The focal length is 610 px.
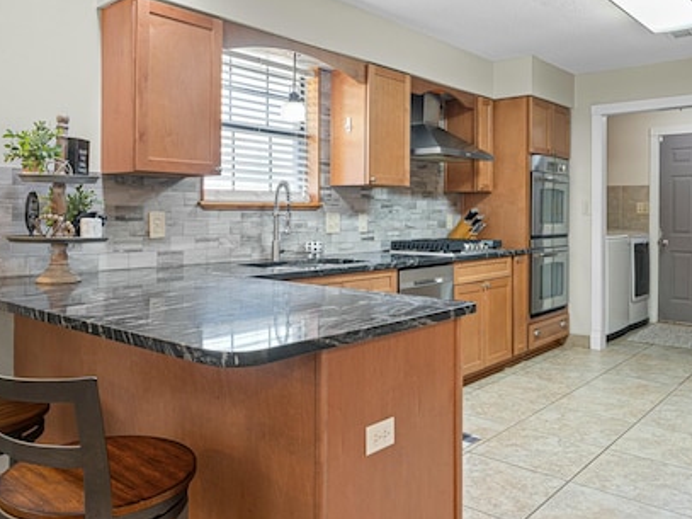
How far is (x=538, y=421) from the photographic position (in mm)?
3526

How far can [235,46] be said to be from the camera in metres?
3.17

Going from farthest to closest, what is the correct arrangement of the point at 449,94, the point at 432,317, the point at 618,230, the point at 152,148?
the point at 618,230 → the point at 449,94 → the point at 152,148 → the point at 432,317

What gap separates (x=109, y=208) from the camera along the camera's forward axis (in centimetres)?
300

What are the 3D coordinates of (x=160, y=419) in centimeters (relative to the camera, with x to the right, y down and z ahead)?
(-54, 47, 185)

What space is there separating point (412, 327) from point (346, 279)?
1826 millimetres

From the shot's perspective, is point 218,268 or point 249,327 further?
point 218,268

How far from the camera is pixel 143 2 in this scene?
275 centimetres

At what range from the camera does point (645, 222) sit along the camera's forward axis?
6649 mm

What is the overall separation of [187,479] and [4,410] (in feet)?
2.71

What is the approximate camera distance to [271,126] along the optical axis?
3833mm

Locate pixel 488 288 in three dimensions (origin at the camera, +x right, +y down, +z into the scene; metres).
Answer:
(1.06, 0.21, 4.47)

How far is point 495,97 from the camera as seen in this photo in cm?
504

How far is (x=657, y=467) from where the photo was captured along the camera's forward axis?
9.41 feet

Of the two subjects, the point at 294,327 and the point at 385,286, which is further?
the point at 385,286

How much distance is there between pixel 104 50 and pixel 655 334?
5.60 meters

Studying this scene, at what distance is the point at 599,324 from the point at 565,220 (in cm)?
97

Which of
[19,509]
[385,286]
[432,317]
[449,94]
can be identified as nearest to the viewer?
[19,509]

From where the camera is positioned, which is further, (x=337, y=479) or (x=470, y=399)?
(x=470, y=399)

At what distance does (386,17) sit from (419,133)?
2.97 ft

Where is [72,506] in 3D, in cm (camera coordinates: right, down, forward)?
(-54, 49, 129)

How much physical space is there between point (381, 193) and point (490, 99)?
4.50 feet

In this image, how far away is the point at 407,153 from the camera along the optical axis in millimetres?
4234
